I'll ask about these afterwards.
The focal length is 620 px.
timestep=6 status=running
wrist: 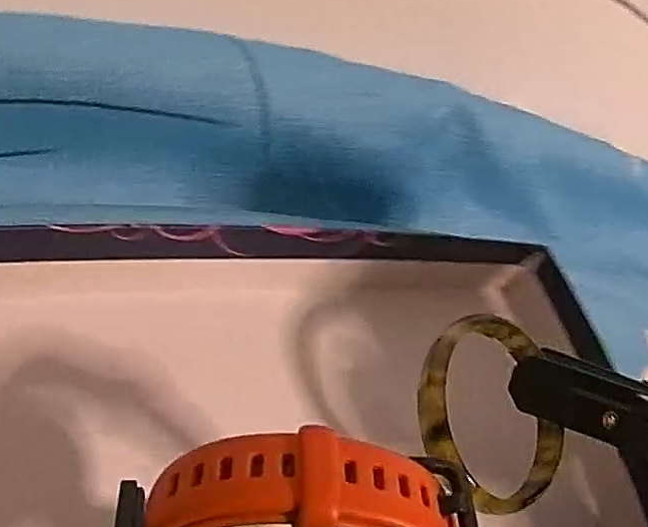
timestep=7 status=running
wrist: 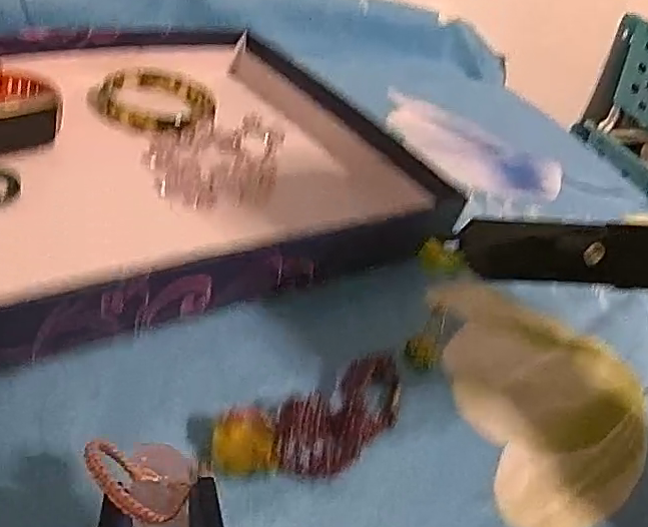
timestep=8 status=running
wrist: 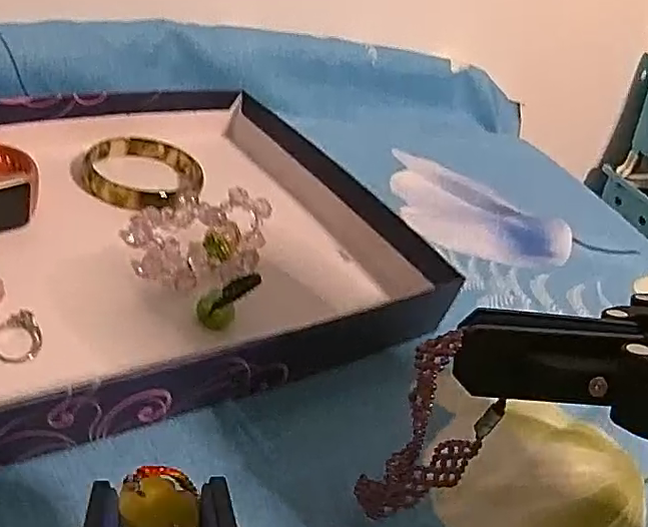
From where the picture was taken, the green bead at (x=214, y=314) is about 23.1 centimetres away.
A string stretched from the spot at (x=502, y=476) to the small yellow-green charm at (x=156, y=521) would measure 16.0 centimetres.
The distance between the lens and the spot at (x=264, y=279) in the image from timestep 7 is 21.6 centimetres.
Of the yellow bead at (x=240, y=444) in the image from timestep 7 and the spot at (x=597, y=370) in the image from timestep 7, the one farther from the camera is the spot at (x=597, y=370) in the image from timestep 7.
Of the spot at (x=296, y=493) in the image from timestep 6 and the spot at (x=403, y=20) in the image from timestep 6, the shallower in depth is the spot at (x=296, y=493) in the image from timestep 6.
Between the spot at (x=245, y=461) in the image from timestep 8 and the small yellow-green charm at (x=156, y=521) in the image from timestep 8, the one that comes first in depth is the small yellow-green charm at (x=156, y=521) in the image from timestep 8.
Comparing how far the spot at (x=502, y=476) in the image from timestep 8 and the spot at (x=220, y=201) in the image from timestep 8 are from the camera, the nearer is the spot at (x=502, y=476) in the image from timestep 8.
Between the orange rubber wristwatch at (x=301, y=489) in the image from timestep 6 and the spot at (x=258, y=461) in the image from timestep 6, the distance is 0.9 centimetres.
